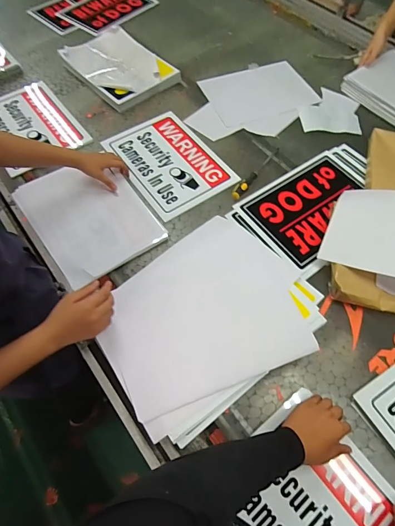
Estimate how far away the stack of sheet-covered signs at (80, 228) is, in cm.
83.5
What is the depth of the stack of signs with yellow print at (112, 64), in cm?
113.3
